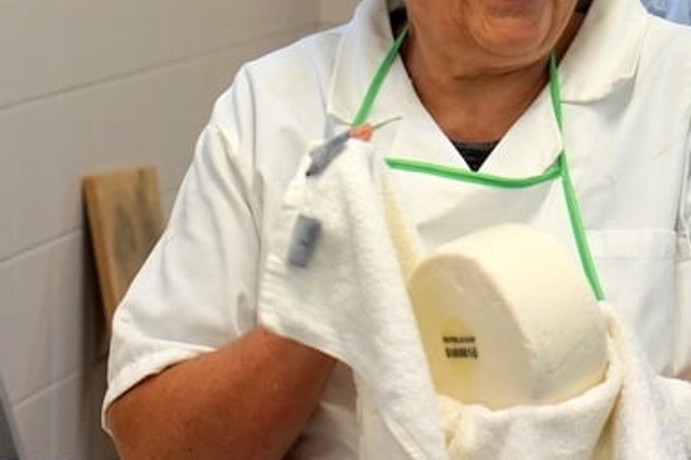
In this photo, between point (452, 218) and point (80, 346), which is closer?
point (452, 218)

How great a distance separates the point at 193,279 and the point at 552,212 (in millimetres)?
298

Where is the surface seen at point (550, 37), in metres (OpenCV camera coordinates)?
(0.17, -0.16, 1.77)

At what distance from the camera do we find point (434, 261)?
1.49m

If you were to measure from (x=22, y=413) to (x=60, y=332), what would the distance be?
187 millimetres

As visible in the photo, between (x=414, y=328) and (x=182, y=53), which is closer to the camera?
(x=414, y=328)

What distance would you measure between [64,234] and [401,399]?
214 cm

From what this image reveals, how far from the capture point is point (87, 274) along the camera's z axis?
3.60 metres

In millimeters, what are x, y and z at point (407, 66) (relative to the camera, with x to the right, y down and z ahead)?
(54, -143, 1880)

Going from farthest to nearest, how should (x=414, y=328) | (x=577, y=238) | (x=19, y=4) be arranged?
(x=19, y=4)
(x=577, y=238)
(x=414, y=328)

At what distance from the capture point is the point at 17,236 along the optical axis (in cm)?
332

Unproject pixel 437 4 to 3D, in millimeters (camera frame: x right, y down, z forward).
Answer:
(77, -187, 1786)

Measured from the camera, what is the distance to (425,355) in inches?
56.8

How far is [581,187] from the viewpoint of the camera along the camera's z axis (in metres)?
1.76

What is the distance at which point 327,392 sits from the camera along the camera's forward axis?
5.81ft

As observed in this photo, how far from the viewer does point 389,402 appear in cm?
143

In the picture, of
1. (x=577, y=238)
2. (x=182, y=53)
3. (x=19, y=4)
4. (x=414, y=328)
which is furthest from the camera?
(x=182, y=53)

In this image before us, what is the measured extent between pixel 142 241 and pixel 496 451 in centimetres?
226

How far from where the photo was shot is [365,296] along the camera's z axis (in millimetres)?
1431

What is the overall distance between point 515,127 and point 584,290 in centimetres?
35

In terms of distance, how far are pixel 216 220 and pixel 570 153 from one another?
0.97 ft

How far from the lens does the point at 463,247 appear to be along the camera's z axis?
148 cm

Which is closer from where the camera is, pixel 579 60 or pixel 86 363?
pixel 579 60
